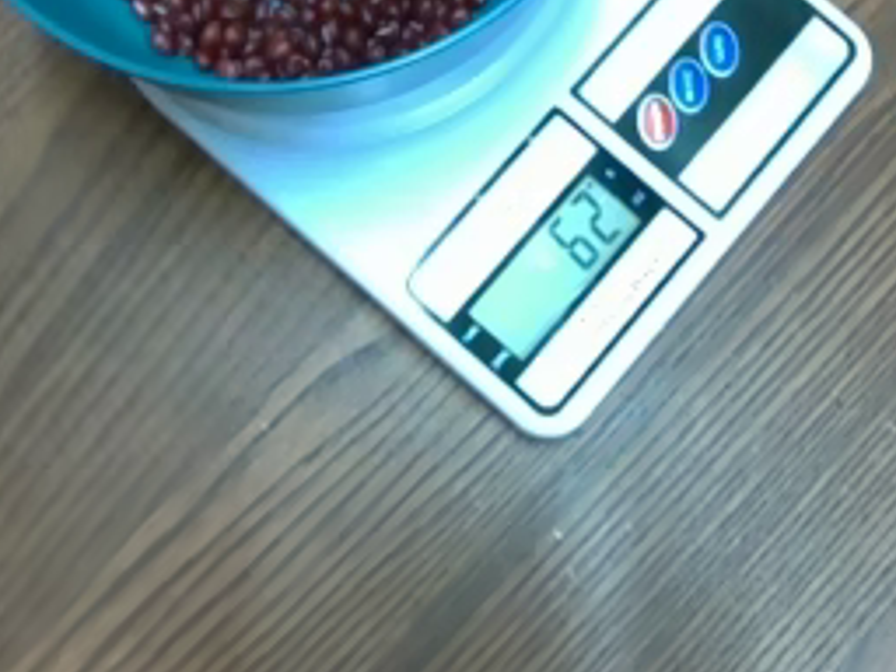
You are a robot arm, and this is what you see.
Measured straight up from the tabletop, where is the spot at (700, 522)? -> 0 mm.
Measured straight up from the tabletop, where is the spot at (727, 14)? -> 20 mm.
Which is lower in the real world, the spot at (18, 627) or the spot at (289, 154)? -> The spot at (18, 627).
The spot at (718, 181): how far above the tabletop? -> 16 mm.
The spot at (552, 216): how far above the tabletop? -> 20 mm.
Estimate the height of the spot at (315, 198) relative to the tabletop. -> 23 mm.
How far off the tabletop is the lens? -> 326 mm.
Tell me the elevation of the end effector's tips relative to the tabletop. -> 226 mm.
